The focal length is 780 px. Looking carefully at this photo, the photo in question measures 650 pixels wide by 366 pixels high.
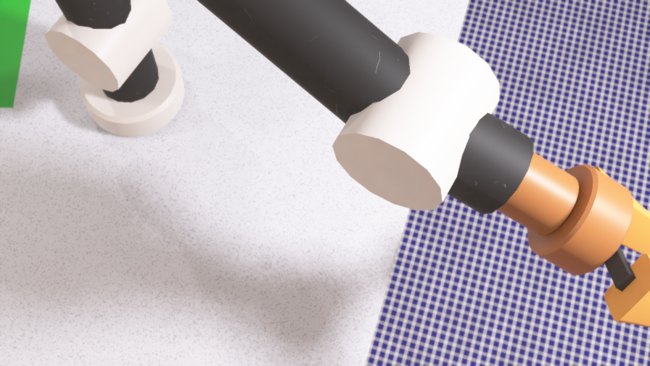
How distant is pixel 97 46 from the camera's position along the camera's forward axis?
669 mm

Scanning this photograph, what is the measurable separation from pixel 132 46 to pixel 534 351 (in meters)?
0.930

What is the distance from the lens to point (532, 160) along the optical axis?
1.654 ft

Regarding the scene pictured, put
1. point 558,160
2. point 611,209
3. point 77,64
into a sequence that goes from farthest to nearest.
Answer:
point 558,160 → point 77,64 → point 611,209

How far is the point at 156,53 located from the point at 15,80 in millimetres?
157

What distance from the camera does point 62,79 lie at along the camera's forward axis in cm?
82.8

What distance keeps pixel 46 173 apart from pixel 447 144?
1.549ft

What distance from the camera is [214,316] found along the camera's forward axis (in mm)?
725

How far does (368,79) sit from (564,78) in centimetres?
119.8

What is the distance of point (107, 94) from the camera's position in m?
0.777

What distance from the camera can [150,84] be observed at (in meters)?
0.773

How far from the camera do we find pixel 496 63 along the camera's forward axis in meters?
1.584

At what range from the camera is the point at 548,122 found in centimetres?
152.9

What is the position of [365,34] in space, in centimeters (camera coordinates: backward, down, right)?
(-47.6, -9.0, 2.4)

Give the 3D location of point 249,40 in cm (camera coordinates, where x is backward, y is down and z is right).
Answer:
(-48.9, -8.9, -4.7)

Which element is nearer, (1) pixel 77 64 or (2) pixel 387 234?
(1) pixel 77 64

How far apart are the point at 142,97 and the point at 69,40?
11.8 cm

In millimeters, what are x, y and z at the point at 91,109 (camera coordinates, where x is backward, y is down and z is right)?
(-777, -73, -232)

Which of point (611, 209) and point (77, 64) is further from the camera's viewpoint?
point (77, 64)

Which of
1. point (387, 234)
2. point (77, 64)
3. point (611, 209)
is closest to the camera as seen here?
point (611, 209)

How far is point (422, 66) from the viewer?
0.478 meters

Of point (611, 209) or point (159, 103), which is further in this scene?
point (159, 103)

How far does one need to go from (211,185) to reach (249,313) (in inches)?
5.37
